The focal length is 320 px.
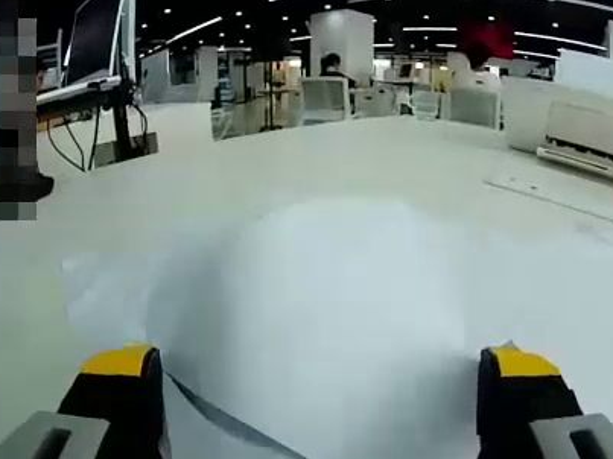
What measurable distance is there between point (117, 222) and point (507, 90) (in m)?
0.65

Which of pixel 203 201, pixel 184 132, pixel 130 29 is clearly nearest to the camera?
pixel 203 201

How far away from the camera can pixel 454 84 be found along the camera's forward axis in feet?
6.96

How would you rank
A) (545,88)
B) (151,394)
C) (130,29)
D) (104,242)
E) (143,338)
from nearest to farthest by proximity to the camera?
1. (151,394)
2. (143,338)
3. (104,242)
4. (545,88)
5. (130,29)

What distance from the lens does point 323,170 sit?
14.28 inches

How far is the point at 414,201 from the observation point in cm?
27.4

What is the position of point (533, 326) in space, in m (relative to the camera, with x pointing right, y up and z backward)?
(0.108, -0.049, -0.122)

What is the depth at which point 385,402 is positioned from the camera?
9.7 cm

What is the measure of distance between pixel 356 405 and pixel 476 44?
287.5 centimetres

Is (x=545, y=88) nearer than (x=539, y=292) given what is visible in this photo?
No

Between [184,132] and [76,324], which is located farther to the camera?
[184,132]

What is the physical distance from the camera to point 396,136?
1.991ft

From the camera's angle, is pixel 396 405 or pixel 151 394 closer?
pixel 151 394

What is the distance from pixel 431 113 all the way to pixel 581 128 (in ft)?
1.62

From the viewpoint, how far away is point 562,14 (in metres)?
3.00

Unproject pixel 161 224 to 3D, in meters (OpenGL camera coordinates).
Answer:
(-0.115, 0.003, -0.236)

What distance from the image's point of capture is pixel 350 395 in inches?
3.93

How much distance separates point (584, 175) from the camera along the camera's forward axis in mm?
377

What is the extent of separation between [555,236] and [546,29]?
5.97 meters

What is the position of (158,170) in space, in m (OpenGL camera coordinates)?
(-0.194, 0.074, -0.384)

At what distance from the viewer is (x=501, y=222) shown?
0.752 ft

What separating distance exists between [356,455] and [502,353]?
5.8cm

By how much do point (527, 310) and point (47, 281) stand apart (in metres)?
0.28
